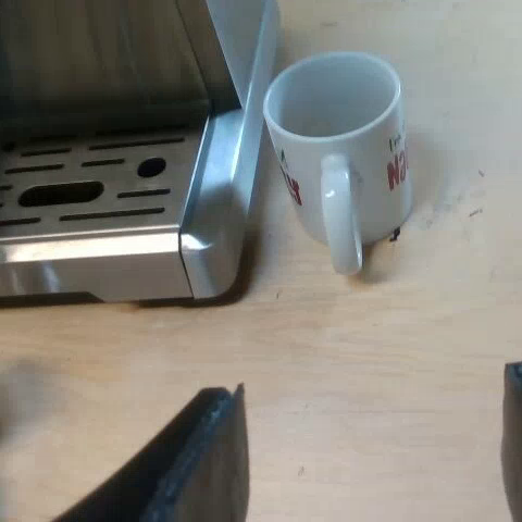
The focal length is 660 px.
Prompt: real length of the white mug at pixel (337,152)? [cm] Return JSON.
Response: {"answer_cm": 12.1}

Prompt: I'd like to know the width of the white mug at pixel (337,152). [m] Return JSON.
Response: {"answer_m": 0.078}

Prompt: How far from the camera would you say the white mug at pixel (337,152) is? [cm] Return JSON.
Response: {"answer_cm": 36.7}

